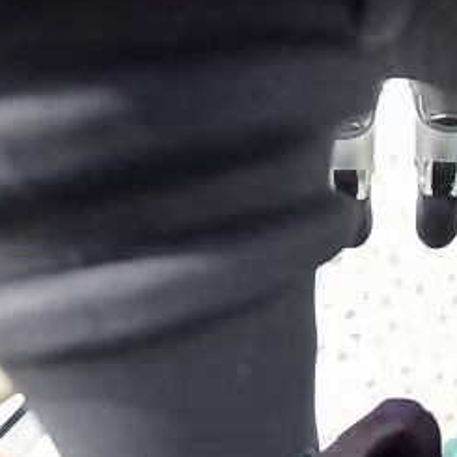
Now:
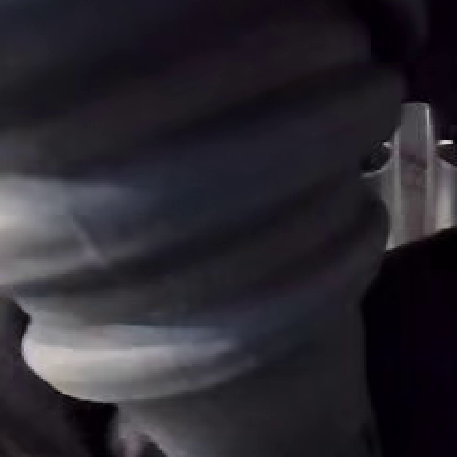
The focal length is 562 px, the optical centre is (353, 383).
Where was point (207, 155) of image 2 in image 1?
on the gripper
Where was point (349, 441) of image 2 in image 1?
on the gripper
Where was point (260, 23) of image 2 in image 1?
on the gripper
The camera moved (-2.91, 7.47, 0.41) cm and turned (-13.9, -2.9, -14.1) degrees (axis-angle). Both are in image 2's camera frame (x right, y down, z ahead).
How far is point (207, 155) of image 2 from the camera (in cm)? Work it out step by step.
Match in image 1: it moves with the camera, so can't triangulate
Depth ≈ 4.8 cm
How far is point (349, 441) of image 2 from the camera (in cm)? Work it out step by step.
Match in image 1: it moves with the camera, so can't triangulate
Depth ≈ 7.7 cm
